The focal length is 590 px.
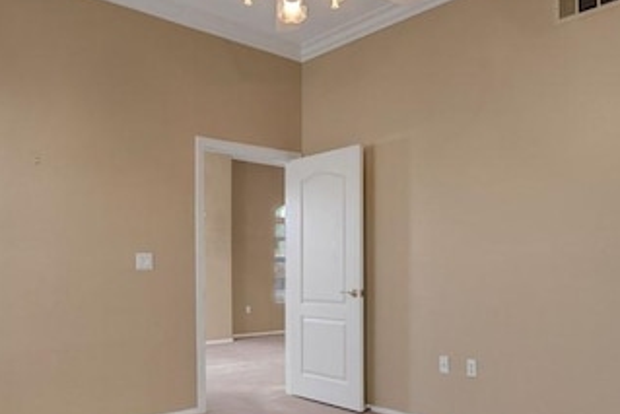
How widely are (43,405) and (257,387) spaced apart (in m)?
2.08

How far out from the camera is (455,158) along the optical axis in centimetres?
411

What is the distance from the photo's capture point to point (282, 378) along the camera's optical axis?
5977mm

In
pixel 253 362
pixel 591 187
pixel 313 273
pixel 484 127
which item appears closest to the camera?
pixel 591 187

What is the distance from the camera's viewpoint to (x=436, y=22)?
14.2 ft

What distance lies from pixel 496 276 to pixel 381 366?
1.28 meters

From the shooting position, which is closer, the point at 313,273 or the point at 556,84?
the point at 556,84

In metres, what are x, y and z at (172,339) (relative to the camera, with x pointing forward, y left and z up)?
(4.51, 1.03, -1.02)

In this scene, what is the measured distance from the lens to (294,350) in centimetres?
515

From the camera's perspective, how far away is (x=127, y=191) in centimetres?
442

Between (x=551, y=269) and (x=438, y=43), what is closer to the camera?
(x=551, y=269)

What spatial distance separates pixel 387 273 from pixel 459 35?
5.90ft

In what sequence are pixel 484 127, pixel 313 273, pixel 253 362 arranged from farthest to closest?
pixel 253 362 > pixel 313 273 > pixel 484 127

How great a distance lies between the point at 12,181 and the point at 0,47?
0.83 meters

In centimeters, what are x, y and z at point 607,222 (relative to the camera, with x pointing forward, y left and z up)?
(321, -169, -9)

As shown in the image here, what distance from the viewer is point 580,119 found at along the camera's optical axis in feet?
11.2

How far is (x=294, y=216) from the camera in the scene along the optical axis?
17.1 feet

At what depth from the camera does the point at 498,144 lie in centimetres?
384

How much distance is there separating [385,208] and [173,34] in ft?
6.85

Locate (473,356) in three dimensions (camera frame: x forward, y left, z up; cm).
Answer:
(384, -112, -102)

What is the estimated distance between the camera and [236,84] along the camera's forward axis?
5.06 meters

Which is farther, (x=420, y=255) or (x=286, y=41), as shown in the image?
(x=286, y=41)

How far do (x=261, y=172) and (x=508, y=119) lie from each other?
671 cm
